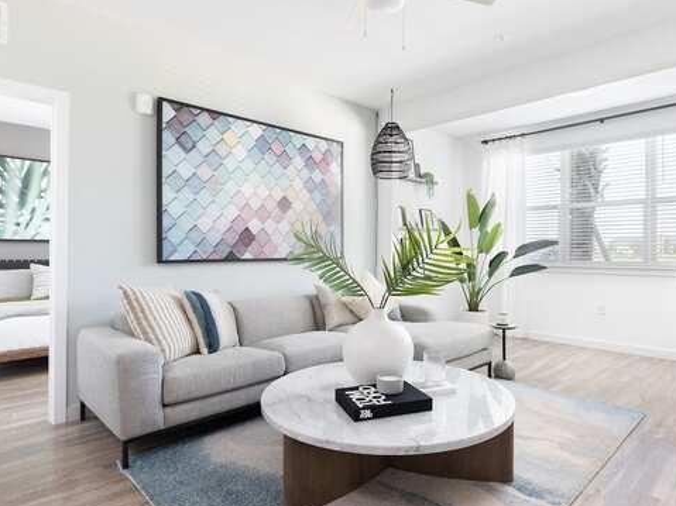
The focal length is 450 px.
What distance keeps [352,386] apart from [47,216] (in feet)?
17.0

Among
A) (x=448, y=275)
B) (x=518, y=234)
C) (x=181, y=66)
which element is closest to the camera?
(x=448, y=275)

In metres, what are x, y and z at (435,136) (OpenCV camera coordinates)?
(1.22, -1.46, 5.45)

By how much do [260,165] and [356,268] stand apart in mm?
1519

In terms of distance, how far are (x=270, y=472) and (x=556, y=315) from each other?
13.7 feet

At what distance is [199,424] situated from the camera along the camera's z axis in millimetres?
2776

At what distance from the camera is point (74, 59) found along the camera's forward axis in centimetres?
294

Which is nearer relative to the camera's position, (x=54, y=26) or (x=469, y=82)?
(x=54, y=26)

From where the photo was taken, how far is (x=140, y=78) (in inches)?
127

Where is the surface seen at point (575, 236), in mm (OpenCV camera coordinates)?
(2753, -197, 5000)

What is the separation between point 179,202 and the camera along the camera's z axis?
3352 millimetres

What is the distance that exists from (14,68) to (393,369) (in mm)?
2807

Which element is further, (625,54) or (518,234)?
(518,234)

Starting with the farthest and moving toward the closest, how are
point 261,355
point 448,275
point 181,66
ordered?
point 181,66 > point 261,355 > point 448,275

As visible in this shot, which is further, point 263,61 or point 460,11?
point 263,61

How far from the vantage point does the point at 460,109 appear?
13.4ft

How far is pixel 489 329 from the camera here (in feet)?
12.0

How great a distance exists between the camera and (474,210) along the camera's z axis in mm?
4447

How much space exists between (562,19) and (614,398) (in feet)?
8.85

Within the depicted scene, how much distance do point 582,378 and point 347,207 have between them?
2.64 metres

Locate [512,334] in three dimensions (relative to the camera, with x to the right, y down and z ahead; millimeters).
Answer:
(2199, 1023, 5476)

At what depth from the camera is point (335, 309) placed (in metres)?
3.68

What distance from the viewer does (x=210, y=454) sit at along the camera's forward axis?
7.79 ft
